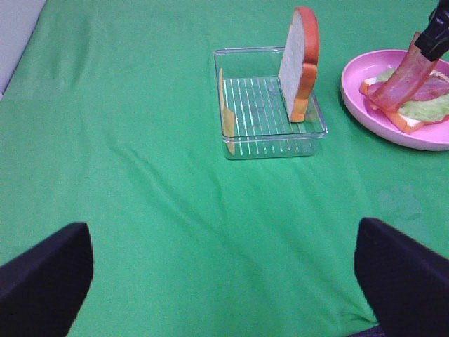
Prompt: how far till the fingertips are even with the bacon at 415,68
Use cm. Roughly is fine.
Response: The bacon at 415,68: 36 cm.

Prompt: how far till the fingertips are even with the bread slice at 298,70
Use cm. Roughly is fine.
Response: The bread slice at 298,70: 36 cm.

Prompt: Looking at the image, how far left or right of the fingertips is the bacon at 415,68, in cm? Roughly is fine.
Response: That's 25 cm to the right.

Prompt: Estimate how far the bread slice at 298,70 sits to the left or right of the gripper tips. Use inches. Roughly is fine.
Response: Roughly 4 in to the right.

